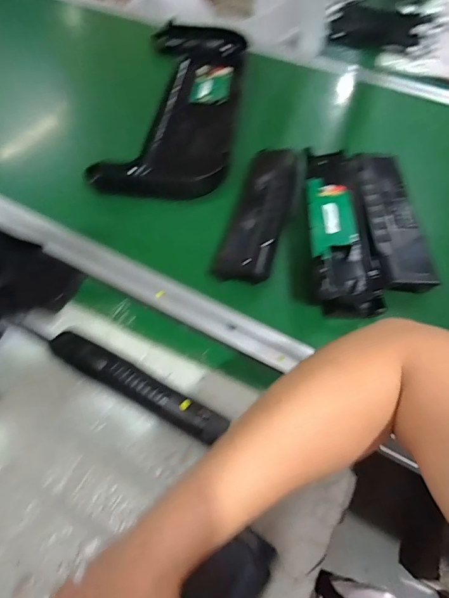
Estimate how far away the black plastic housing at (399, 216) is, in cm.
55.0
